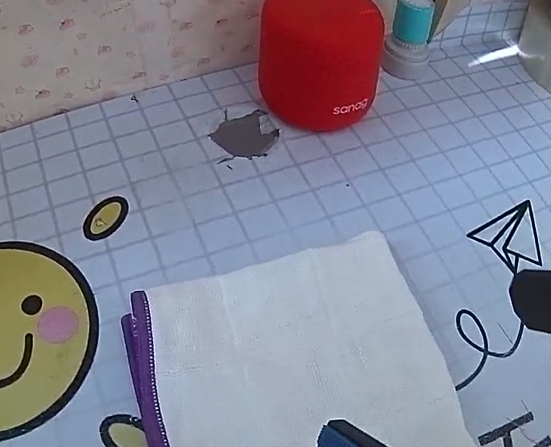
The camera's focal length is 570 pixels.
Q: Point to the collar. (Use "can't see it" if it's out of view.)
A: can't see it
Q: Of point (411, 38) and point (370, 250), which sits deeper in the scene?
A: point (411, 38)
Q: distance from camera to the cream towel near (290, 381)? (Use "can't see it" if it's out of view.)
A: 24.7 cm
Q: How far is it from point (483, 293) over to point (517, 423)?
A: 7.5 cm
